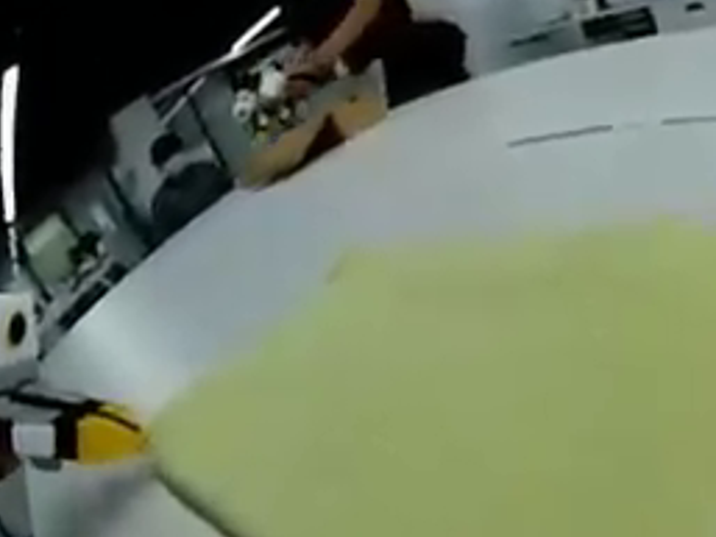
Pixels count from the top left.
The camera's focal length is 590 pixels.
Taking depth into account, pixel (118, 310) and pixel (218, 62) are 5.213m apart.
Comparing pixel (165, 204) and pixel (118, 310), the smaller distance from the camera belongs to pixel (118, 310).
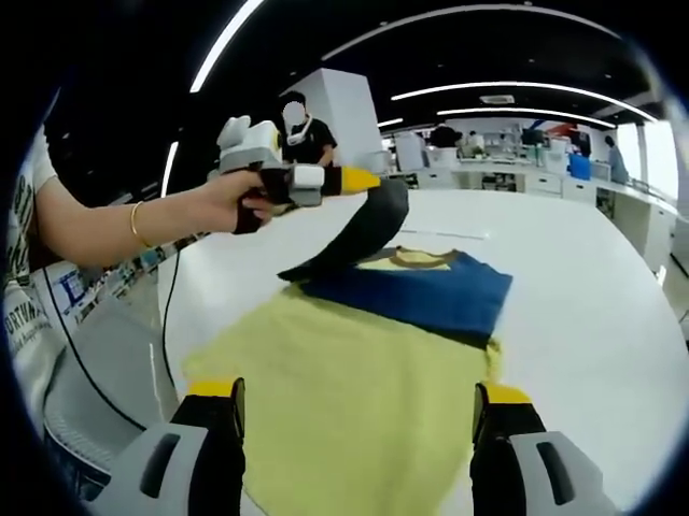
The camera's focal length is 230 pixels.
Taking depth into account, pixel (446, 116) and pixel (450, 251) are 6.912m apart.
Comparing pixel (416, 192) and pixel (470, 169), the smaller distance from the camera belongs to pixel (416, 192).
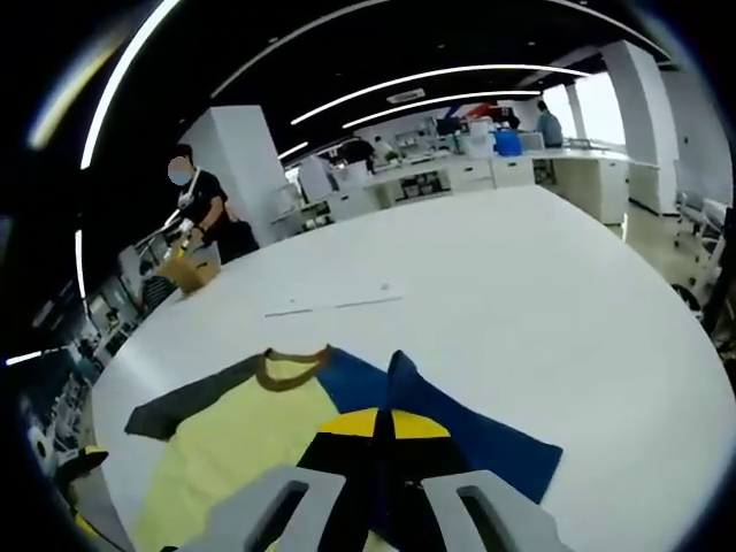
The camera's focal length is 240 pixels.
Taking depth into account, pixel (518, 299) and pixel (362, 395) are 0.236m apart.
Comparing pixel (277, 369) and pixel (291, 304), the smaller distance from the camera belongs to pixel (277, 369).
